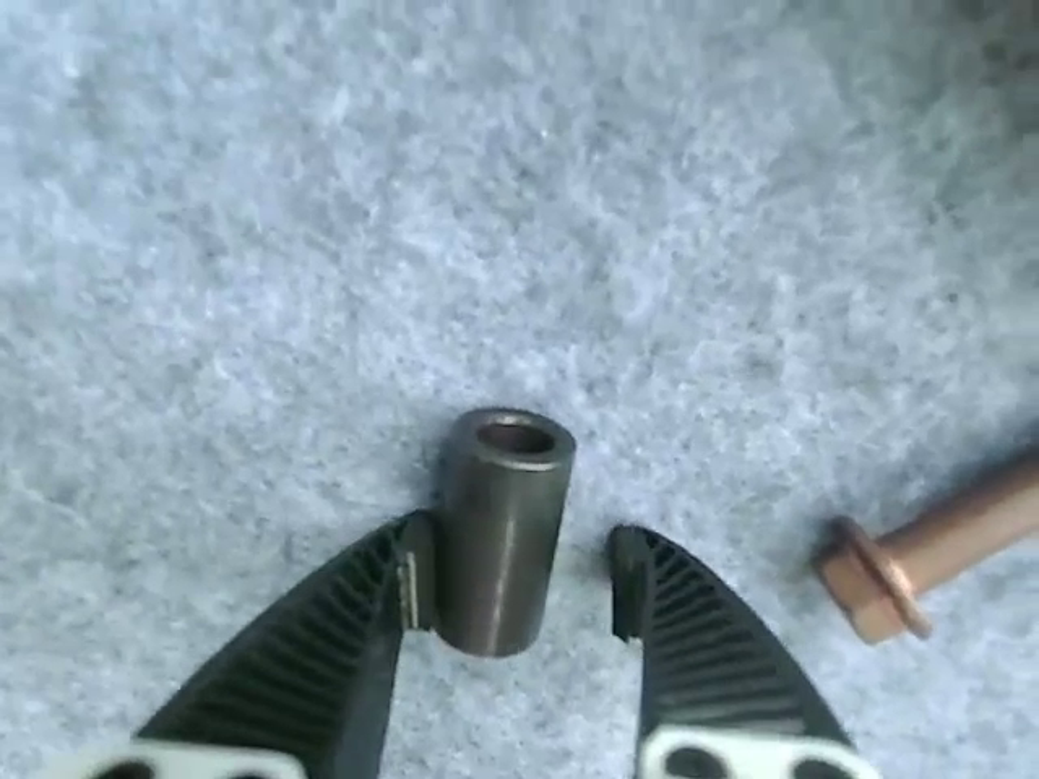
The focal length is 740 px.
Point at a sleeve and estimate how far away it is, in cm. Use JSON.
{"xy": [505, 489], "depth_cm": 11.1}
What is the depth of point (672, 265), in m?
0.123
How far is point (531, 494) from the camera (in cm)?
11.2
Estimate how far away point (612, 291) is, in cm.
12.5
